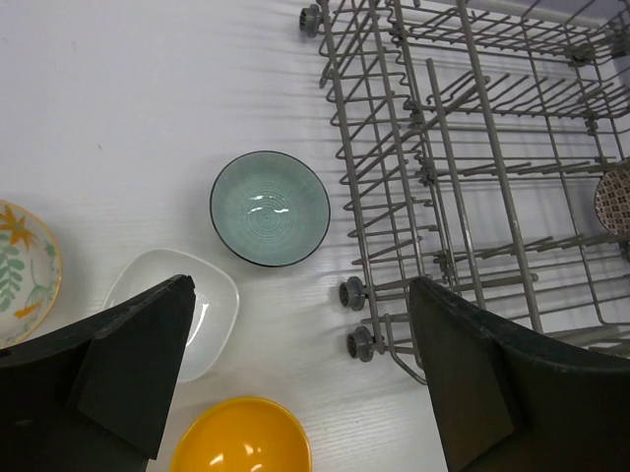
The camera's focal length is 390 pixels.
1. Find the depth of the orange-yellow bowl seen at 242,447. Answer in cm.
33.1
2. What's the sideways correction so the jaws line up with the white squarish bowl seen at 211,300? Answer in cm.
9.4 to the left
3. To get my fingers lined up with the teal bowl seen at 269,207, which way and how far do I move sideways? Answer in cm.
4.2 to the left
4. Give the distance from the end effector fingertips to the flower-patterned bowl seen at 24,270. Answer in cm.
30.5
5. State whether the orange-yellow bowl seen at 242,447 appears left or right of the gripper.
left
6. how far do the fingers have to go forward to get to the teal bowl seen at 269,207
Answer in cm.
18.7
